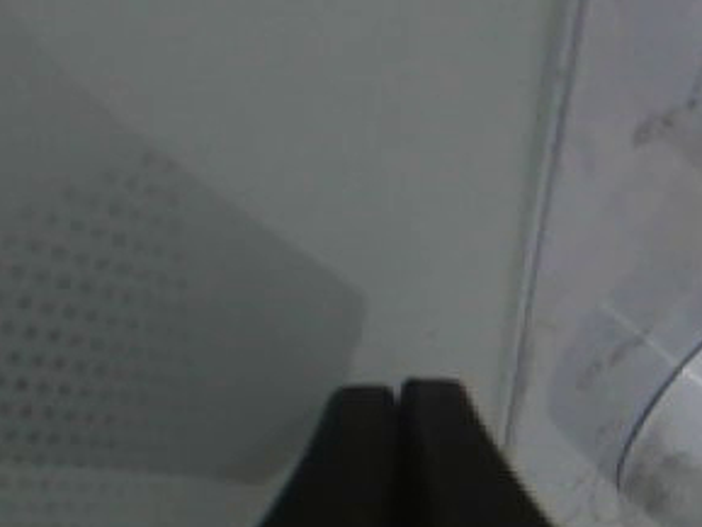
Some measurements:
**Question:** Is the separation between the point at <516, 156> and the camera under 9.1 centimeters?
**Answer:** No.

**Question:** Compared with the point at <142, 95>, is the point at <499, 66> closer to the camera?
**Answer:** No.

**Question:** Tell me the distance from the viewpoint to the point at <365, 217>. Roughly is fine.
**Answer:** 12 centimeters.

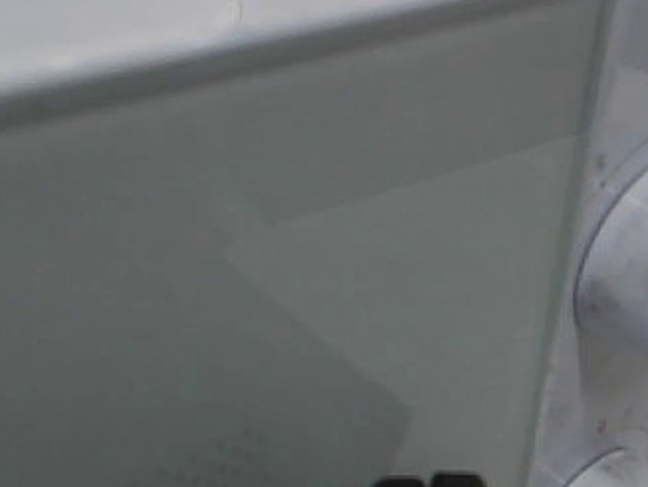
**Question:** Is the separation between the point at <90, 24> and the camera under 18 centimeters?
**Answer:** Yes.

**Question:** Compared with the point at <236, 202>, is the point at <617, 452> closer to the camera?
**Answer:** No.

**Question:** Tell me the distance from the viewpoint to the point at <256, 214>. Roughly is fine.
**Answer:** 9 centimeters.

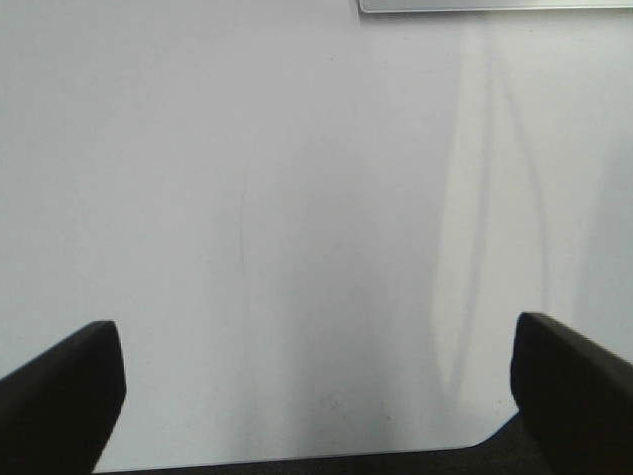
**Question:** Is the separation between the point at <292, 53> and the camera under 20 centimeters?
**Answer:** No.

**Question:** Tell me the distance from the viewpoint to the point at <533, 181>. Roughly is fine.
**Answer:** 39 centimeters.

